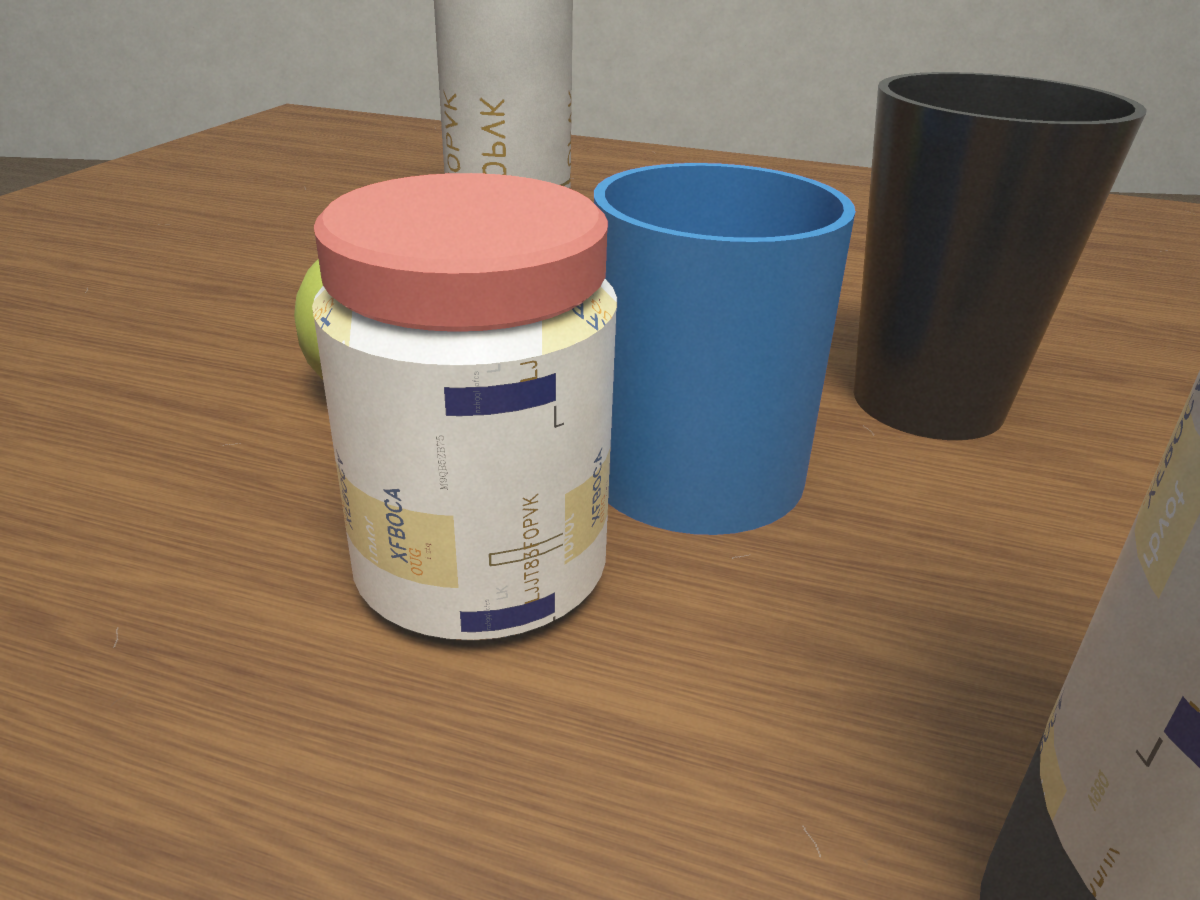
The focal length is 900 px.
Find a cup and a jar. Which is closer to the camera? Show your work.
Cup: at (975, 237), depth ~ 27.0 cm
Jar: at (469, 396), depth ~ 18.2 cm
Depths: 18.2 < 27.0
Closer: jar
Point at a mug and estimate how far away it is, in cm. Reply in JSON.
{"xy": [718, 339], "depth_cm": 23.2}
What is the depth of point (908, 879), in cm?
17.5
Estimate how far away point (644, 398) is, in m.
0.25
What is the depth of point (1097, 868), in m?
0.13
